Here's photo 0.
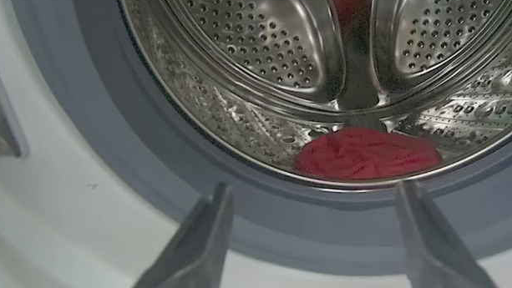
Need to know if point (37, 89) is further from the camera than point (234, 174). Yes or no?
No

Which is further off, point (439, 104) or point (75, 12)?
Point (439, 104)

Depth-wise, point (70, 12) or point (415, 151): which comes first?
Point (70, 12)

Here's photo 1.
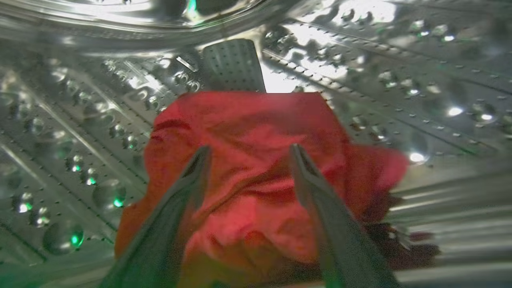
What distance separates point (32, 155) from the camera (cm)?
Approx. 17.1 cm

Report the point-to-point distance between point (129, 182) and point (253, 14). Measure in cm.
Approx. 24.5 cm

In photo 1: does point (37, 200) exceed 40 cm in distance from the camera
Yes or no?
No

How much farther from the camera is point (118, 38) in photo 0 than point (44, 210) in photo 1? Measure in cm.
8.5 cm

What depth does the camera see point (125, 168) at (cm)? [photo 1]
Approx. 20.3 cm

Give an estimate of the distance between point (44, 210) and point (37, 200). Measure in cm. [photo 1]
Approx. 1.1 cm

